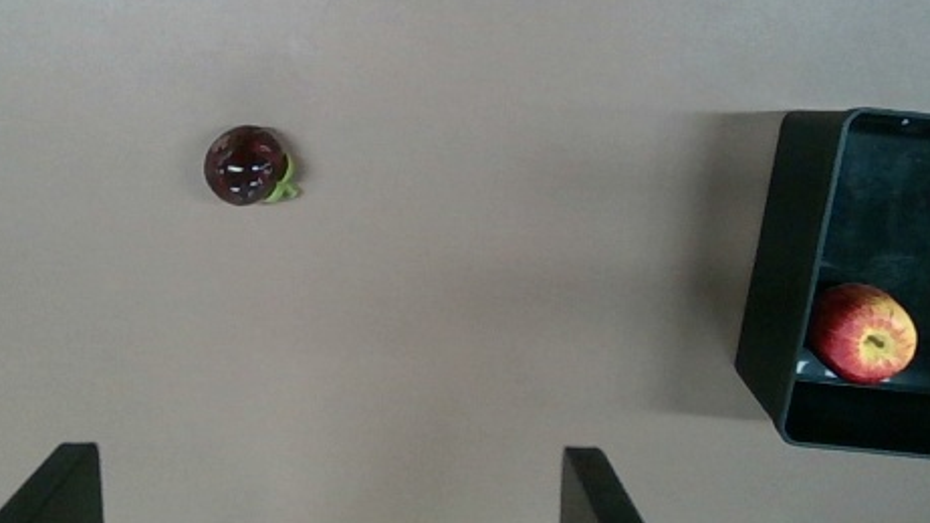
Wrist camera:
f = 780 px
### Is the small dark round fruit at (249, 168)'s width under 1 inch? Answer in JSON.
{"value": false}

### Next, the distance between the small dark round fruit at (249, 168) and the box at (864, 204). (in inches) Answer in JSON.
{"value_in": 19.1}

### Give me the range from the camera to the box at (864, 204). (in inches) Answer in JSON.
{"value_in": 24.4}

